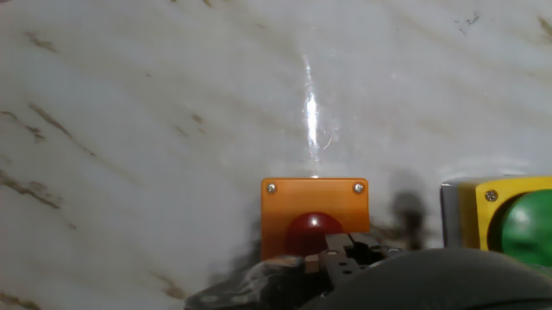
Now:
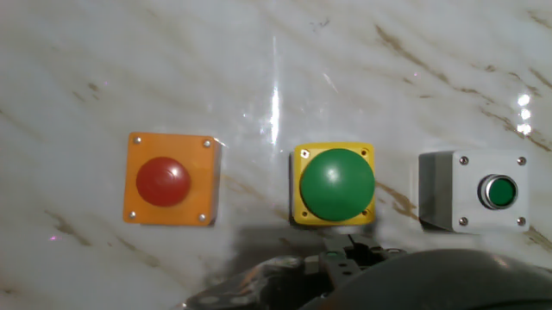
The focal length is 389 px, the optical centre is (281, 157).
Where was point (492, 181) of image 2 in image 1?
out of view
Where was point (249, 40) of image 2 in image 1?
[381, 50]
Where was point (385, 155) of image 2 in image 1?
out of view
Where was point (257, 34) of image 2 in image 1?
[390, 42]
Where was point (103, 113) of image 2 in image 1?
[211, 151]
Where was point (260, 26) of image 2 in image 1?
[394, 31]
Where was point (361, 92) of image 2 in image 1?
[529, 104]
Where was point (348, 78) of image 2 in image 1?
[511, 88]
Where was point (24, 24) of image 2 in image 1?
[114, 52]
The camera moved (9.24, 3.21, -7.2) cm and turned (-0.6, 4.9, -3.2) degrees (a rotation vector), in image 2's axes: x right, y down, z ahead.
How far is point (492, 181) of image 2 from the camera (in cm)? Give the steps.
In image 1: out of view, so can't triangulate
Depth by eye ≈ 33.0 cm
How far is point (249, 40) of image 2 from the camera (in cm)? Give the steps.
In image 1: (381, 50)
Lens distortion: small
With the camera's turn undone = (381, 50) rotated by (0.6, -4.9, 3.2) degrees = (352, 52)
Disparity in x = 352 − 249 = 103 px
Pixels from centre = 352 − 281 = 71 px
Depth = (focal length × move right − pixels from centre × move ahead) ÷ disparity = (389 × 9.24 − 71 × (-7.2)) ÷ 103 = (3594.36 − (-511.2)) ÷ 103 = 4105.56 ÷ 103 = 39.9 cm
